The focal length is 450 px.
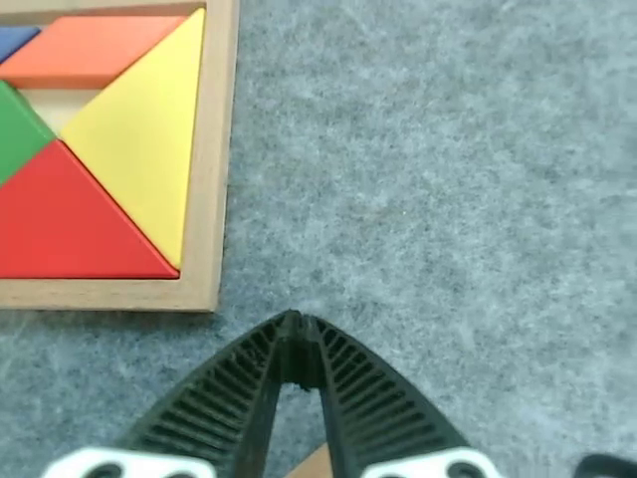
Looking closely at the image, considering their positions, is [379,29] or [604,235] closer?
[604,235]

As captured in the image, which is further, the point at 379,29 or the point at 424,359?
the point at 379,29

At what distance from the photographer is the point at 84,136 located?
15.4 cm

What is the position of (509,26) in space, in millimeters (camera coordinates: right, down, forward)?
(63, -75, 158)

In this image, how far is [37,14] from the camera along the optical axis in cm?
16.9

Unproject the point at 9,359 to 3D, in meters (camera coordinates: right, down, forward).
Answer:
(-0.106, 0.040, 0.148)

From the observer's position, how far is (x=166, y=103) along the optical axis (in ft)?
0.507

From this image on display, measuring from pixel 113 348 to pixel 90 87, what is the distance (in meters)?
0.094

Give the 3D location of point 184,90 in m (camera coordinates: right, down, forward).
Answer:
(-0.050, -0.052, 0.155)

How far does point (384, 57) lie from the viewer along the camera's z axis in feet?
0.523

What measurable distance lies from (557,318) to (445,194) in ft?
0.166

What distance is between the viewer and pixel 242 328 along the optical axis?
5.67 inches

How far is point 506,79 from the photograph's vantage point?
15.4 centimetres

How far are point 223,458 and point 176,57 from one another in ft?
0.442

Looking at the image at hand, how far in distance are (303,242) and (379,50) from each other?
2.92 inches

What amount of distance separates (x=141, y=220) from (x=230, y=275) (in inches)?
1.31

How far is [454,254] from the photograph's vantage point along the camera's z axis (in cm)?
14.3

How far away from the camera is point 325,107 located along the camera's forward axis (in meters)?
0.158

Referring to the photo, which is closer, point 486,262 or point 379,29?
point 486,262

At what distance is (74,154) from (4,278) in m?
0.046

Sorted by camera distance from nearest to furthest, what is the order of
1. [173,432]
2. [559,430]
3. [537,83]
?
[173,432] < [559,430] < [537,83]

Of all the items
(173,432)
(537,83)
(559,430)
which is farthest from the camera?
(537,83)

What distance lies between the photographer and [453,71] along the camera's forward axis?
0.511 ft
